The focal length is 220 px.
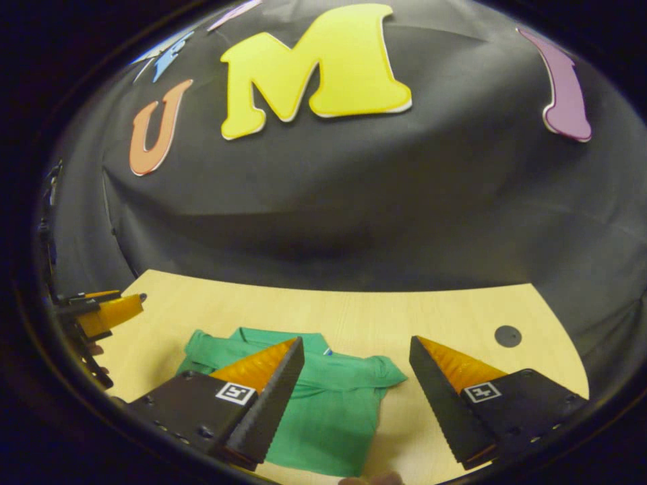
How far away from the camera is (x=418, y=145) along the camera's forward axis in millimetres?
249

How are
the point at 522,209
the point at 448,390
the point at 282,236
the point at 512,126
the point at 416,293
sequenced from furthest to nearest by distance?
the point at 282,236 → the point at 416,293 → the point at 522,209 → the point at 512,126 → the point at 448,390

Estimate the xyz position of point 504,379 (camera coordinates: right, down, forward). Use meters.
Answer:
(0.076, 0.069, 0.048)

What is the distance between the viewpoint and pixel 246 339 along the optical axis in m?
0.312

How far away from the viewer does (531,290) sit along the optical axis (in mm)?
280

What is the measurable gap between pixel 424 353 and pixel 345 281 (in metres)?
0.331

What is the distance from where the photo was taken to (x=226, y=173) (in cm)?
37.0

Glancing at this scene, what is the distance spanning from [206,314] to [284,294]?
177 millimetres

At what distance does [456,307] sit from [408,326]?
100mm

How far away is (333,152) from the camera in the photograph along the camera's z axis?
29.6 centimetres

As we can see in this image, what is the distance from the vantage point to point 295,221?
0.383 meters

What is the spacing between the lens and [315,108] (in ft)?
0.868

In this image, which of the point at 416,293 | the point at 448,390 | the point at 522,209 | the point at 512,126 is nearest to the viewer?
the point at 448,390

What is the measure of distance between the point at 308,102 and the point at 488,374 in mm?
393

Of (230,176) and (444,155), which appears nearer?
(444,155)

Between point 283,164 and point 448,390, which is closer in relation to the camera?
point 448,390

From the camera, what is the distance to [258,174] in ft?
1.161

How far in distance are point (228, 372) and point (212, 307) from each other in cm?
35.5

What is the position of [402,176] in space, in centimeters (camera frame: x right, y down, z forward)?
(11.2, -11.1, 28.4)

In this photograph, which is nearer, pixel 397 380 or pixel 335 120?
pixel 397 380

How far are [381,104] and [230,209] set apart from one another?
345 millimetres

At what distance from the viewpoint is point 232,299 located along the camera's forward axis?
16.13 inches

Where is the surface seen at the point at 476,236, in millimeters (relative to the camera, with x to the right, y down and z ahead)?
(255, -14, 297)
